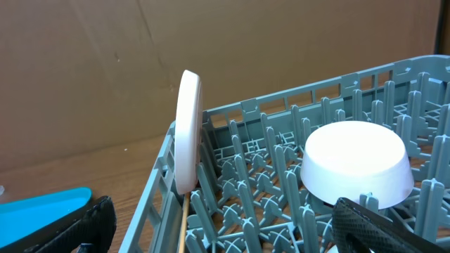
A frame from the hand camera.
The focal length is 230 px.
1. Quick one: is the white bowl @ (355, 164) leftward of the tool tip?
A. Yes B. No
B
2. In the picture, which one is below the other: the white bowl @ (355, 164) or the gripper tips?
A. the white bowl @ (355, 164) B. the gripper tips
B
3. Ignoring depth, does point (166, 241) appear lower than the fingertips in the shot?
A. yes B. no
A
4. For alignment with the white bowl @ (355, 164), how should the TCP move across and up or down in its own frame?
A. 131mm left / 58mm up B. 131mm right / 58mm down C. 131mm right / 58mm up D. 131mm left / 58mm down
B
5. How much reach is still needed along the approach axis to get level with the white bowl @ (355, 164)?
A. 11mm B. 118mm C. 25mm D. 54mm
B
